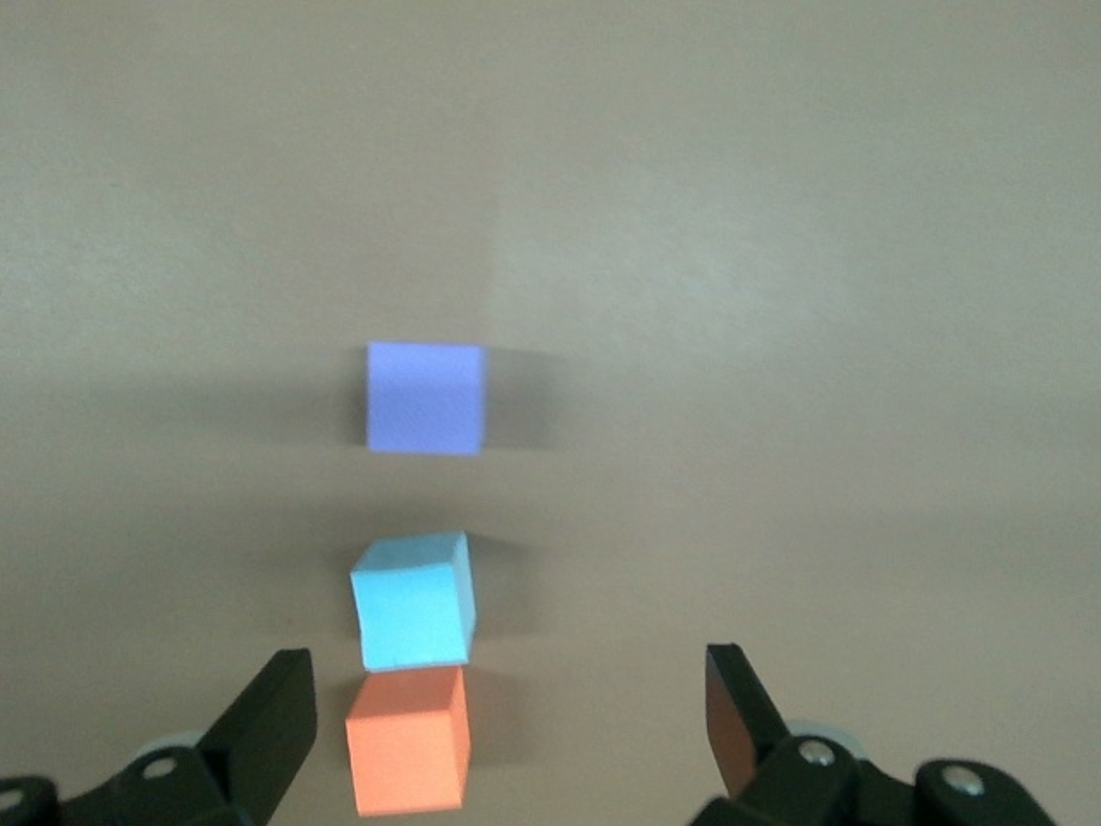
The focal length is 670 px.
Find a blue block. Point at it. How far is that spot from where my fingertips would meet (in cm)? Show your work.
Where the fingertips would meet: pixel (510, 658), depth ≈ 16.4 cm
Blue block: pixel (425, 388), depth ≈ 35.9 cm
Forward = object depth − fingertip depth = 35.9 − 16.4 = 19.5 cm
Right of the fingertips ≈ -5.9 cm
Down from the fingertips ≈ -7.5 cm
Straight-line distance = √(forward² + right² + down²) = √(19.5² + (-5.9)² + (-7.5)²) = 21.7 cm
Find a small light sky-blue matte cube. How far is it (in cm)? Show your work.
Location: (410, 580)
Edges: (407, 538), (421, 666)
Size in the image = √((421 − 407)² + (666 − 538)²) = 129 px
True size ≈ 7.7 cm
Distance = focal length × true size / size in the image = 670 × 7.7 / 129 = 40.0 cm
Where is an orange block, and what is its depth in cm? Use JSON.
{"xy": [406, 723], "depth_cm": 38.7}
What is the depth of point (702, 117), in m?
0.41
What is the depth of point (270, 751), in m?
0.12
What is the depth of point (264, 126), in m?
0.40
